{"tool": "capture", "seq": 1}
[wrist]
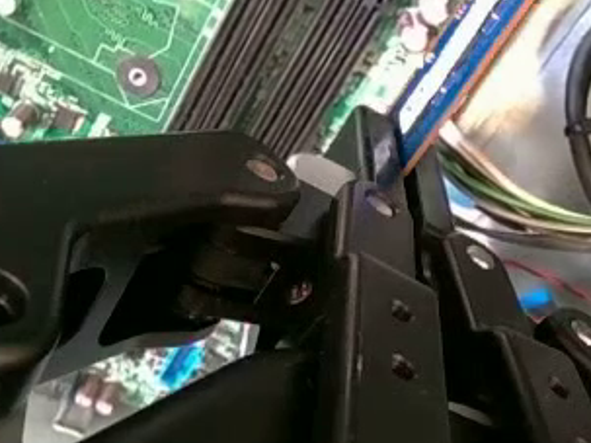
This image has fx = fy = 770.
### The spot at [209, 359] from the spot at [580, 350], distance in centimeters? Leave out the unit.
17.5

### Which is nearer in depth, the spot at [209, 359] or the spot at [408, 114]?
spot at [408, 114]

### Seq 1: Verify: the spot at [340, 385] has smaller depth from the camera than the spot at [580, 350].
Yes.

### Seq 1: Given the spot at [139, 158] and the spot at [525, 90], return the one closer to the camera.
spot at [139, 158]

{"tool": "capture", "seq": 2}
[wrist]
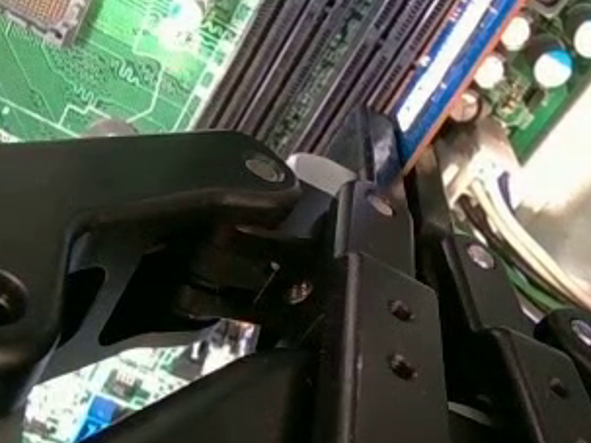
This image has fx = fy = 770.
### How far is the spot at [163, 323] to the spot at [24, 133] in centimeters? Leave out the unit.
8.3

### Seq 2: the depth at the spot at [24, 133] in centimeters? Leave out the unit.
17.6

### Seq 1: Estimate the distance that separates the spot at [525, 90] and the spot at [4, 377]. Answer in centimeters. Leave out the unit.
18.5

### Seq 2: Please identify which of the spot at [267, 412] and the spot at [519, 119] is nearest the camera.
spot at [267, 412]

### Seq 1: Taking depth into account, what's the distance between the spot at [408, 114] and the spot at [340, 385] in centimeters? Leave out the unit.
8.3

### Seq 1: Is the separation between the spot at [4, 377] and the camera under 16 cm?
Yes.

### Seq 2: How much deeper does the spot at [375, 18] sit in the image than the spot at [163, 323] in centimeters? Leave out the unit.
3.9

